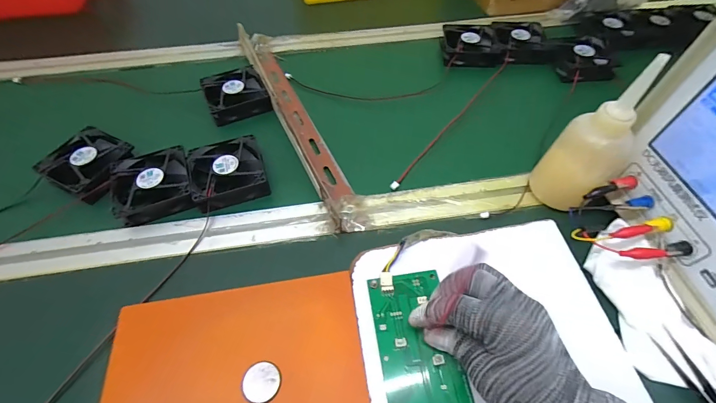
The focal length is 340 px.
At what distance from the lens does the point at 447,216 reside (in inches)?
14.80

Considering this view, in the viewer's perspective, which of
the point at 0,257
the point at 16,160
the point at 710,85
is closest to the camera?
the point at 710,85

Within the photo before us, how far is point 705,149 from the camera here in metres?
0.276

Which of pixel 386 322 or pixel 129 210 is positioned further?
pixel 129 210

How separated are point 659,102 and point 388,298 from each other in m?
0.297

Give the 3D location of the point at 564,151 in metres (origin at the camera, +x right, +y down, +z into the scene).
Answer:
(0.204, -0.049, 0.336)

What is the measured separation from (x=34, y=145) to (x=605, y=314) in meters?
0.800

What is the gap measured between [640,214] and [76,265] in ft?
1.883

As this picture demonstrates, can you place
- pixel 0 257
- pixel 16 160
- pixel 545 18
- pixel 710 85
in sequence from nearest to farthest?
pixel 710 85 → pixel 0 257 → pixel 16 160 → pixel 545 18

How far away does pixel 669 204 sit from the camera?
0.309 m

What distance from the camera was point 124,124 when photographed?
46.9 centimetres

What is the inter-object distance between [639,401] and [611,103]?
0.790 feet

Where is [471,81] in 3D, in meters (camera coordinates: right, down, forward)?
(0.176, -0.185, 0.527)

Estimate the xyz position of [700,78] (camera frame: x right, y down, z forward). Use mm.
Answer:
(272, -98, 270)

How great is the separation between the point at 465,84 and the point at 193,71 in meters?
0.435

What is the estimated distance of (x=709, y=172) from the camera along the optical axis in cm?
27.5

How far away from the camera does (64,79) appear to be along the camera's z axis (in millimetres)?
626

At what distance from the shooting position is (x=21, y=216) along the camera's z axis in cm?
43.7

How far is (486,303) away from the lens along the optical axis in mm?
238

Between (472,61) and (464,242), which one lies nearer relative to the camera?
(464,242)

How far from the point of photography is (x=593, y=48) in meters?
0.512

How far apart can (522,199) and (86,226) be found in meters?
0.511

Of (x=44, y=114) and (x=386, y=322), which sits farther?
(x=44, y=114)
